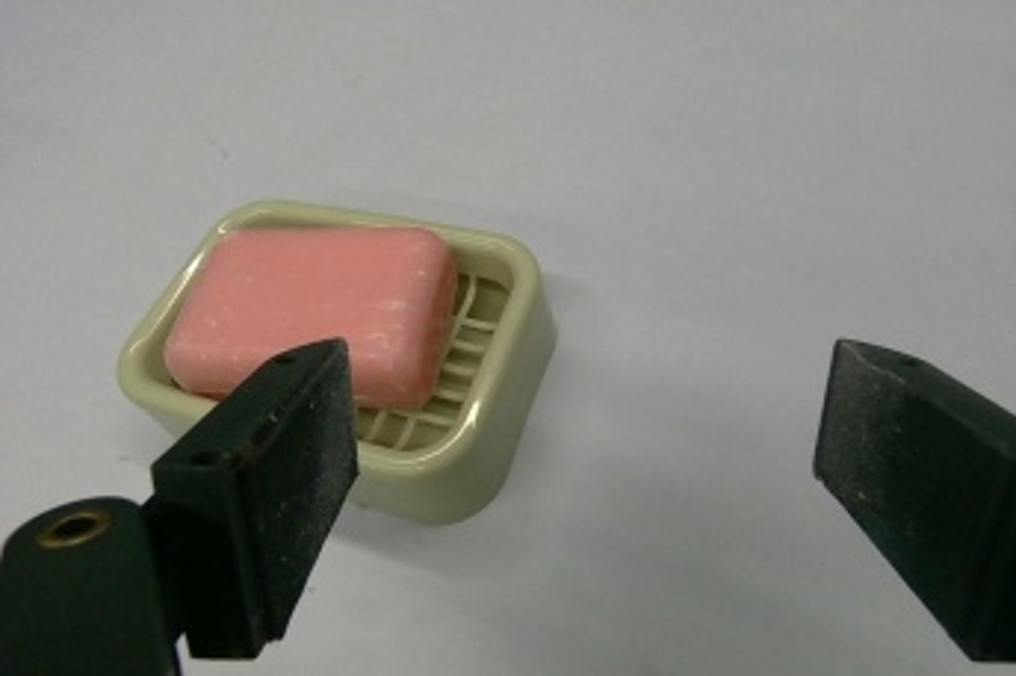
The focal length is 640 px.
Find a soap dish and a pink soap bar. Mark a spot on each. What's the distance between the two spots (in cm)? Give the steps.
Soap dish: at (435, 450), depth ≈ 16.6 cm
Pink soap bar: at (293, 287), depth ≈ 18.3 cm
Difference in the image plane ≈ 6.2 cm
Depth difference = 18.3 - 16.6 = 1.7 cm
Total distance = √(difference in the image plane² + depth difference²) = √(6.2² + 1.7²) = 6.4 cm
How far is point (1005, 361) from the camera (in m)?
0.192
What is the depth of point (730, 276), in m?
0.222
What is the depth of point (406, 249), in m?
0.186
